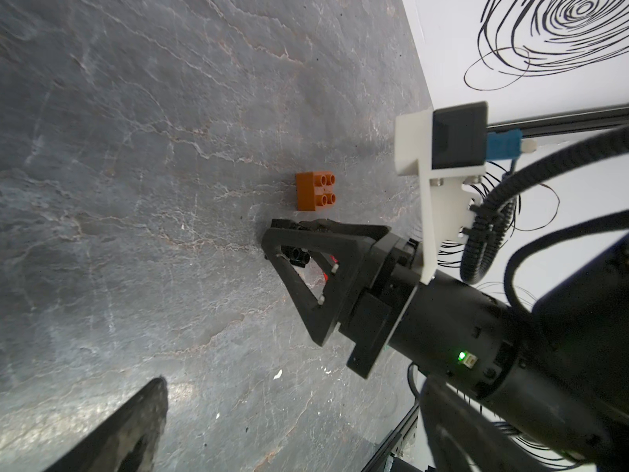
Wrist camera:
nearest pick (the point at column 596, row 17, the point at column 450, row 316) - the point at column 450, row 316
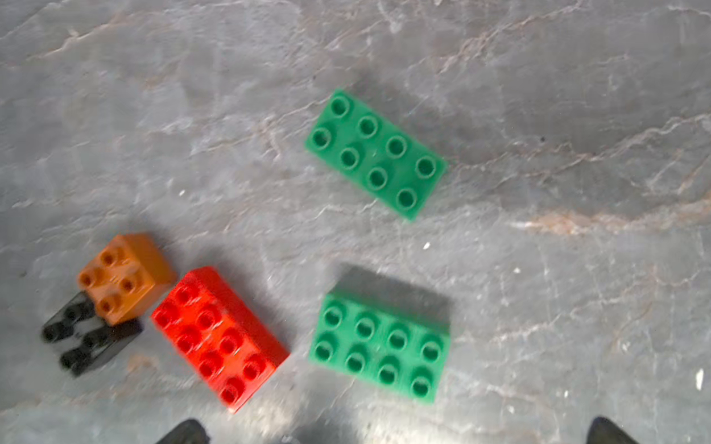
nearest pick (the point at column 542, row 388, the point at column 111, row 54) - the point at column 542, row 388
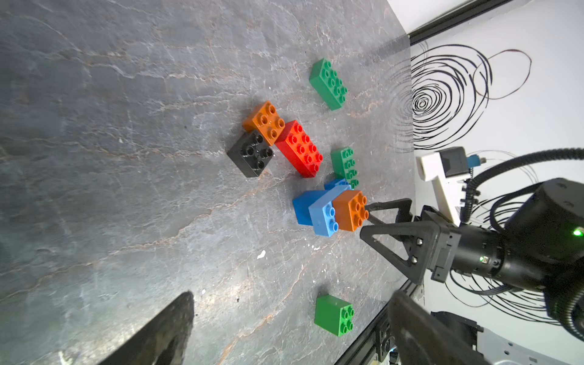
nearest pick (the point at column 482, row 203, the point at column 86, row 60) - the point at column 86, row 60
